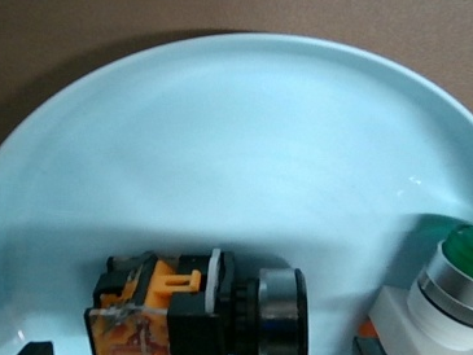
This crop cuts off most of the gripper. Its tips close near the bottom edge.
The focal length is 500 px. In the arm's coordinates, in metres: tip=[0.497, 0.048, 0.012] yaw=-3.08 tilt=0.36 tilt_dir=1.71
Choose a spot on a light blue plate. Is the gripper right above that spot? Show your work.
Light blue plate: pixel (248, 143)
Where the gripper would land: (207, 349)
Offset right in the picture ≈ 0.015 m
Offset up in the picture ≈ 0.064 m
Picture right, in the arm's axes = (cos(yaw), sin(yaw)) = (cos(-3.08), sin(-3.08)) = (-0.998, -0.062)
Picture up, in the arm's axes = (-sin(yaw), cos(yaw)) = (0.062, -0.998)
Move = offset right × picture right + offset up × picture up = 0.015 × (-0.998, -0.062) + 0.064 × (0.062, -0.998) = (-0.011, -0.065) m
Goal = tip + move = (0.497, 0.048) + (-0.011, -0.065) = (0.486, -0.017) m
Length of the move = √((-0.011)² + (-0.065)²) = 0.066 m
Lined up (within 0.02 m)? 0.066 ≥ 0.02, so no
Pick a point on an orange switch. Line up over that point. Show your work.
Orange switch: pixel (196, 323)
Where the gripper would land: (207, 349)
Offset right in the picture ≈ -0.003 m
Offset up in the picture ≈ 0.020 m
Picture right, in the arm's axes = (cos(yaw), sin(yaw)) = (cos(-3.08), sin(-3.08)) = (-0.998, -0.062)
Picture up, in the arm's axes = (-sin(yaw), cos(yaw)) = (0.062, -0.998)
Move = offset right × picture right + offset up × picture up = -0.003 × (-0.998, -0.062) + 0.020 × (0.062, -0.998) = (0.004, -0.020) m
Goal = tip + move = (0.497, 0.048) + (0.004, -0.020) = (0.501, 0.028) m
Length of the move = √(0.004² + (-0.020)²) = 0.02040 m
Lined up already (within 0.02 m)? 0.02040 ≥ 0.02, so no
